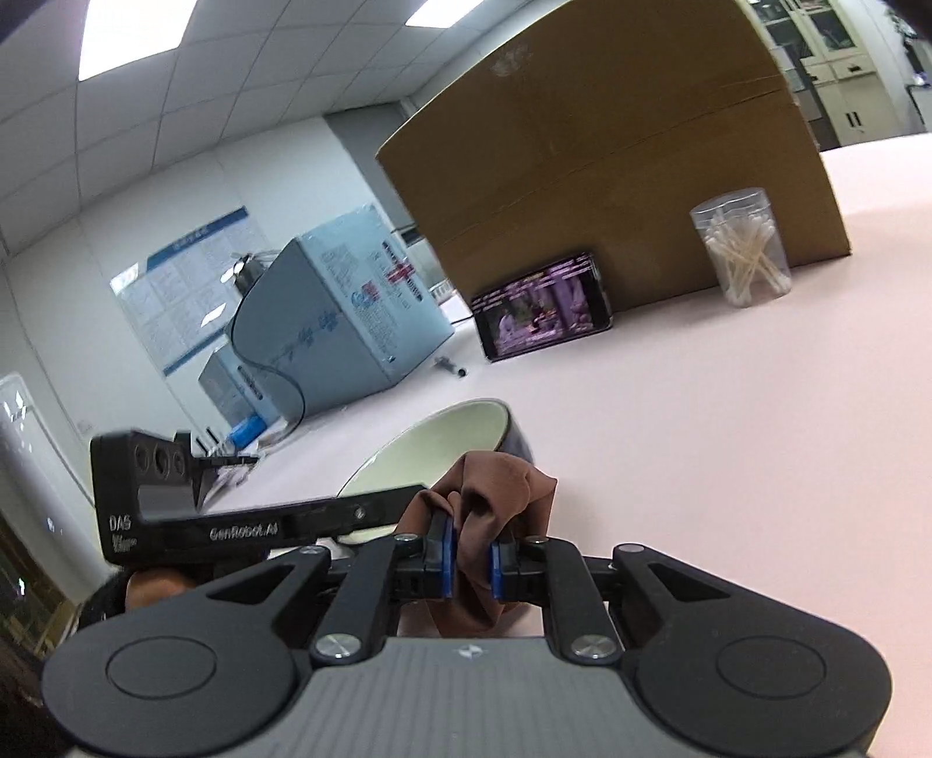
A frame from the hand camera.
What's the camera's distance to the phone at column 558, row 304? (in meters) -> 0.416 m.
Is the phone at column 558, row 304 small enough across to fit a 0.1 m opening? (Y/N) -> Y.
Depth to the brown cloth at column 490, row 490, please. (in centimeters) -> 11.4 cm.
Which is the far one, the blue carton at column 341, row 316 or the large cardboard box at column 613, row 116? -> The blue carton.
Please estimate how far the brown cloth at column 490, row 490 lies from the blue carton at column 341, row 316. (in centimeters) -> 57.7 cm.
